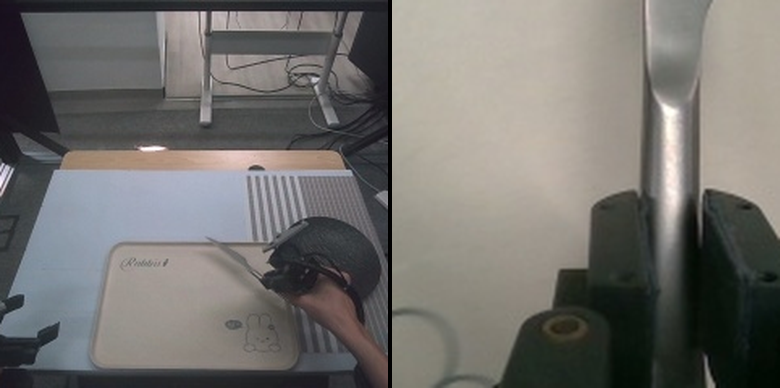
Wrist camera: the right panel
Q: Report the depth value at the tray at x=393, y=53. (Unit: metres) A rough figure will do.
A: The depth of the tray at x=393, y=53 is 0.16m.
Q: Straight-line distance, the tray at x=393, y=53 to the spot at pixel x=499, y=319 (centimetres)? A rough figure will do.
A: The vector from the tray at x=393, y=53 to the spot at pixel x=499, y=319 has a length of 8cm.
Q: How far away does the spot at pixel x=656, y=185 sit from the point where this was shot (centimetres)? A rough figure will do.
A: The estimated depth of the spot at pixel x=656, y=185 from the camera is 10cm.
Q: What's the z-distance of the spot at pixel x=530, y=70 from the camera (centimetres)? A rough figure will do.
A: The spot at pixel x=530, y=70 lies at roughly 16cm from the camera.
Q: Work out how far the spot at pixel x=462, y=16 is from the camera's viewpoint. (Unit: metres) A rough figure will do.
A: The camera is separated from the spot at pixel x=462, y=16 by 0.16m.
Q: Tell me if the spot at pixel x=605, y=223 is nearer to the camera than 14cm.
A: yep
